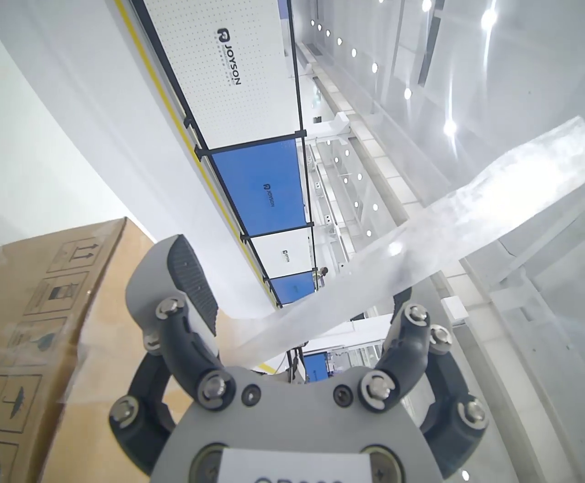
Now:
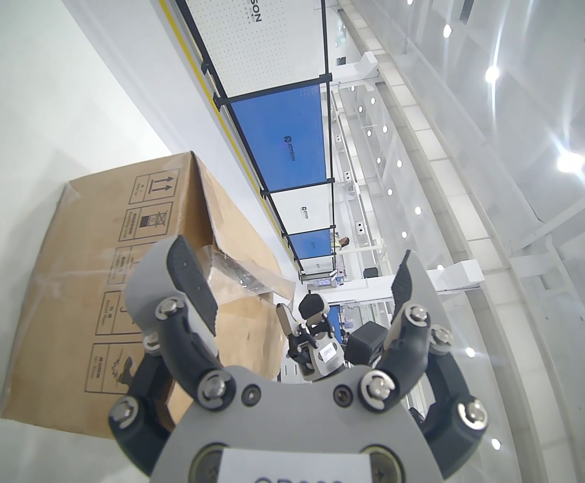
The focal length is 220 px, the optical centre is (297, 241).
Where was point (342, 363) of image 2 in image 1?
hidden
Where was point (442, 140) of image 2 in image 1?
[411, 185]
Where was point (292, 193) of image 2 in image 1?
[273, 237]
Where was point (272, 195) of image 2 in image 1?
[253, 239]
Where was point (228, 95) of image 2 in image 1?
[210, 147]
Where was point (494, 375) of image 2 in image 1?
[492, 417]
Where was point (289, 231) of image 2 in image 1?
[270, 275]
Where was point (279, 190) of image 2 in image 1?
[260, 234]
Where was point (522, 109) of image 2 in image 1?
[481, 155]
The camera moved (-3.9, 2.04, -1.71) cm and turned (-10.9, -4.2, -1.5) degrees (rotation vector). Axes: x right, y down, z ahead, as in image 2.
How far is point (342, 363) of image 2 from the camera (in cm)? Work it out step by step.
Match in image 1: hidden, so can't triangulate
Depth by eye ≈ 33.5 cm
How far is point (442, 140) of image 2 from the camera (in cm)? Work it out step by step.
Match in image 1: (411, 185)
Lens distortion: small
Without the rotation = (411, 185) rotated by (10.9, 4.2, 1.5) degrees = (444, 138)
Disparity in x = 444 - 442 = 2 px, too small to triangulate
Depth by eye ≈ 526.6 cm
